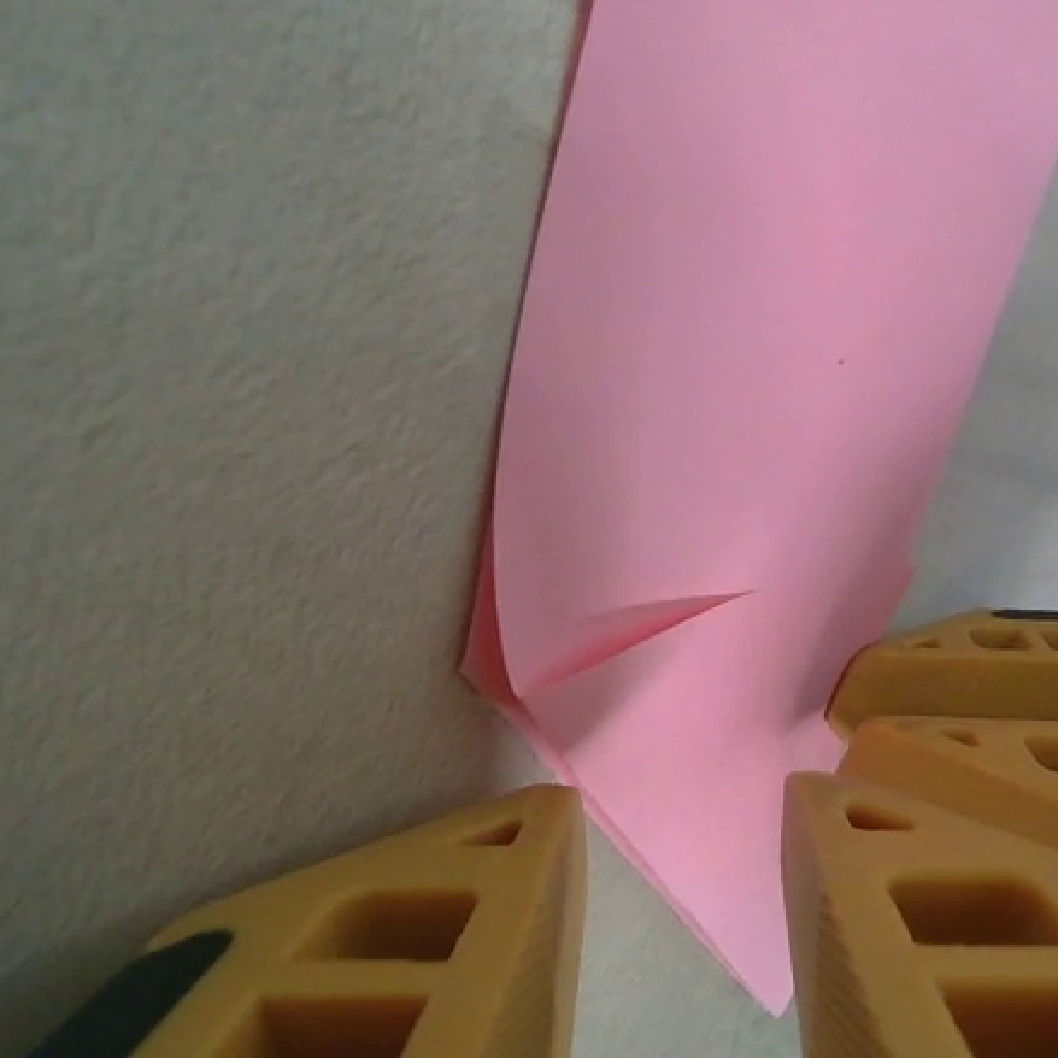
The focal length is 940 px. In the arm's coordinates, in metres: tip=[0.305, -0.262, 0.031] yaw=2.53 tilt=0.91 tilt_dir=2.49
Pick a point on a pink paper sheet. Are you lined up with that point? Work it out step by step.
Pink paper sheet: at (825, 100)
Spot straight below the gripper: (567, 748)
Gap right in the picture ≈ 0.040 m
Gap up in the picture ≈ 0.063 m
Picture right, in the arm's axes = (cos(yaw), sin(yaw)) = (cos(2.53), sin(2.53)) = (-0.819, 0.574)
Picture up, in the arm's axes = (-sin(yaw), cos(yaw)) = (-0.574, -0.819)
Move = gap right × picture right + gap up × picture up = 0.040 × (-0.819, 0.574) + 0.063 × (-0.574, -0.819) = (-0.069, -0.029) m
New position = tip + move = (0.305, -0.262) + (-0.069, -0.029) = (0.236, -0.291) m
Distance to move = √((-0.069)² + (-0.029)²) = 0.075 m
Lined up (within 0.02 m)? 0.075 ≥ 0.02, so no
